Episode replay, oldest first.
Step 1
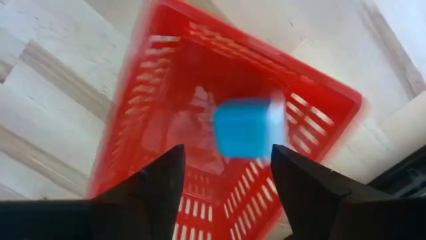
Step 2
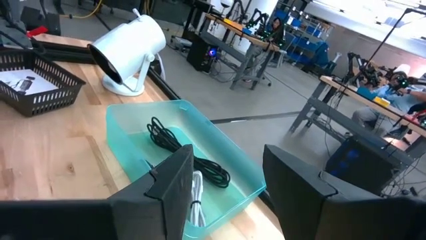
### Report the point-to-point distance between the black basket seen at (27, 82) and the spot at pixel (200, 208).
399 mm.

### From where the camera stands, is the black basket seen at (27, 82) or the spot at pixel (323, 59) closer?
The black basket seen at (27, 82).

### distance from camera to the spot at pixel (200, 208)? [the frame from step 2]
323 mm.

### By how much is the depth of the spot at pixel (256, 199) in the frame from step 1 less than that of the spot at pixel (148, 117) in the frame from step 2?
258 mm.

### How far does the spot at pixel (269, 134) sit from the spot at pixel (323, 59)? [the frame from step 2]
3231 mm.

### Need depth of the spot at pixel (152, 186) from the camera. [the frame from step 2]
64 mm.

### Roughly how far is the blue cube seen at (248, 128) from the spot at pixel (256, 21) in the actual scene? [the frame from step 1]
76 mm.

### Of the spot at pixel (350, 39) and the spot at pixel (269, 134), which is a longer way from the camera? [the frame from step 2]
The spot at pixel (350, 39).

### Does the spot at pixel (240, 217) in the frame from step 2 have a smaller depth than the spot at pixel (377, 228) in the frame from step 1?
Nope.

